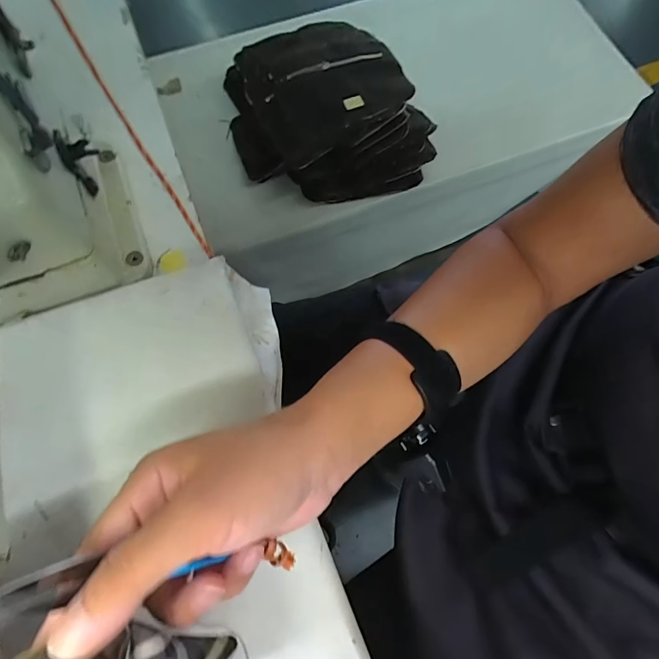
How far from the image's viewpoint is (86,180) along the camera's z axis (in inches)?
12.78

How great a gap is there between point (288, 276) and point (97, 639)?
60.3cm

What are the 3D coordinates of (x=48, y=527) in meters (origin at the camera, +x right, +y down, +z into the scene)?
(-0.193, 0.136, 0.267)

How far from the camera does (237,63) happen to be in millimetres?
572

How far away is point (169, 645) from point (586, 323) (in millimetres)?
376

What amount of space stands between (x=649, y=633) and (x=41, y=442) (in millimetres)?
517

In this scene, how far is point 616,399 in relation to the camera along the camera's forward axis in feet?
1.053

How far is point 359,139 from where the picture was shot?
0.569 metres

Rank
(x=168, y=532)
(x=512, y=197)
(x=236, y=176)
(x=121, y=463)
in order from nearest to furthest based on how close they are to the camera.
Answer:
(x=168, y=532), (x=121, y=463), (x=236, y=176), (x=512, y=197)

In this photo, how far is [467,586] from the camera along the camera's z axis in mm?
364

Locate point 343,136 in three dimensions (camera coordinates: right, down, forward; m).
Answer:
(0.020, -0.279, 0.561)

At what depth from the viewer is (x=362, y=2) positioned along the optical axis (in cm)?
71.5

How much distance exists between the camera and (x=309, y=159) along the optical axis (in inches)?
22.65

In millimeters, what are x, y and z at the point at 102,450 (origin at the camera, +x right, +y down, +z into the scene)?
(-166, 88, 284)

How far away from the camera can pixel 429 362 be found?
24.5cm

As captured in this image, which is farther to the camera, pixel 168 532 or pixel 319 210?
pixel 319 210

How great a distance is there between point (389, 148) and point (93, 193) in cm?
42.2

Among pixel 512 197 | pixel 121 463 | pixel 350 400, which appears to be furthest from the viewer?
pixel 512 197

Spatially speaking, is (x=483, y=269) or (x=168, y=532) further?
(x=483, y=269)

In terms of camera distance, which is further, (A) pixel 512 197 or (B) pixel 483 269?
(A) pixel 512 197

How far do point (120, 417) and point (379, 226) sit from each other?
1.769ft

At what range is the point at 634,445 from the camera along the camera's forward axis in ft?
1.016

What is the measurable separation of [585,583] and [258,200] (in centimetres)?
59.9
